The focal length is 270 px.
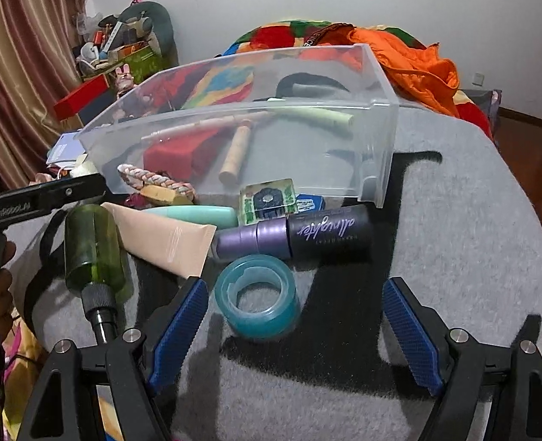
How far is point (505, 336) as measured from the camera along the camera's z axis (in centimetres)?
9.1

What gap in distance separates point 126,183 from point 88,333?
122 millimetres

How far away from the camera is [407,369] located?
0.099 meters

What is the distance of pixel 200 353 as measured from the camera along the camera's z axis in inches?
4.66

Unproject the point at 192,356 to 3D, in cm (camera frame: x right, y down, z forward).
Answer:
(-4.0, 6.8, 11.8)

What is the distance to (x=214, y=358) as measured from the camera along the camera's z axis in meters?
0.116

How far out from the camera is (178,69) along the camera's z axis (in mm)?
276

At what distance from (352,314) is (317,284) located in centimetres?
2.5

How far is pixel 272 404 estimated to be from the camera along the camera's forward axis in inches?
3.83

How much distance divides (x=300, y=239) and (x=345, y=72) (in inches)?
8.18

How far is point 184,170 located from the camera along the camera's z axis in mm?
189

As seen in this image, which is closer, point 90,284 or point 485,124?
point 90,284

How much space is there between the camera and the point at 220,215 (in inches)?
6.23

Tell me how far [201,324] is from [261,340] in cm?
3.3

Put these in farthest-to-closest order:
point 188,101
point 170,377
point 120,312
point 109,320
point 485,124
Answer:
point 485,124 > point 188,101 > point 120,312 > point 109,320 > point 170,377

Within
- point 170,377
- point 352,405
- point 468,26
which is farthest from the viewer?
point 468,26

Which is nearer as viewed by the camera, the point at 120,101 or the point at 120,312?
the point at 120,312

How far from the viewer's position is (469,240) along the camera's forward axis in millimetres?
137

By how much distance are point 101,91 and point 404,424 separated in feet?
4.927

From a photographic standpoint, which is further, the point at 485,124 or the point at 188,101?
the point at 485,124

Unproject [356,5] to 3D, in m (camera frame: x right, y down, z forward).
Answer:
(0.498, -1.324, 1.179)

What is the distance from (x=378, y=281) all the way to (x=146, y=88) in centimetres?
31.2

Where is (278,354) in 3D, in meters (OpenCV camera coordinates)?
(0.003, 0.063, 0.114)
